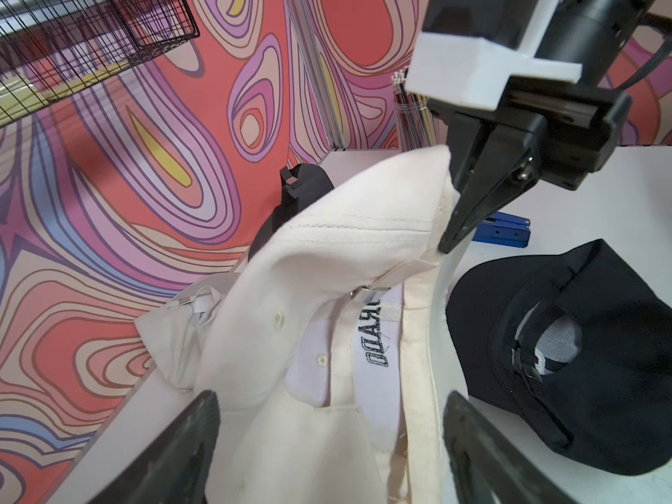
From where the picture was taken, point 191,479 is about 8.4 centimeters away.
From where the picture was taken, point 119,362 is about 47.9 centimeters away.
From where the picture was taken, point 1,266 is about 35.4 centimeters away.
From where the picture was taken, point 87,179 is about 41.3 centimeters away.
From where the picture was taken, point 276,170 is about 71.9 centimeters away.
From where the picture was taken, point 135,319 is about 48.9 centimeters away.
